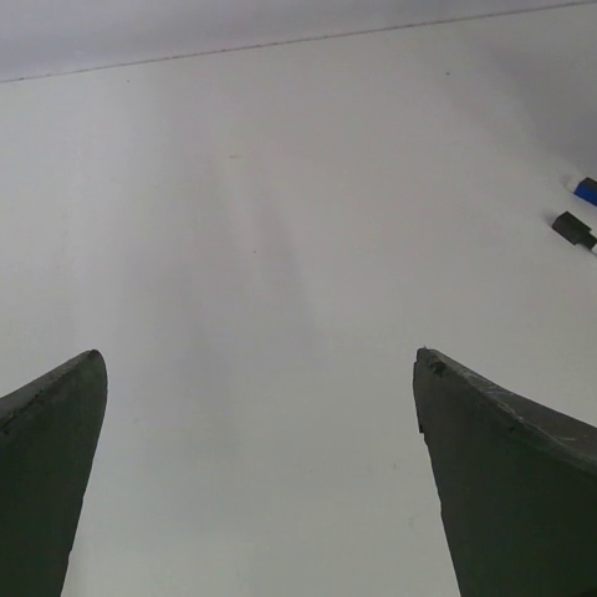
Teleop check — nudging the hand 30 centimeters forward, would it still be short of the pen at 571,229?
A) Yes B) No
B) No
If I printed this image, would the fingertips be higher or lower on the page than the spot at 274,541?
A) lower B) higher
B) higher
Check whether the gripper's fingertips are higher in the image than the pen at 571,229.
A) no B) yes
A) no
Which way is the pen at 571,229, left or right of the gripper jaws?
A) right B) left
A) right
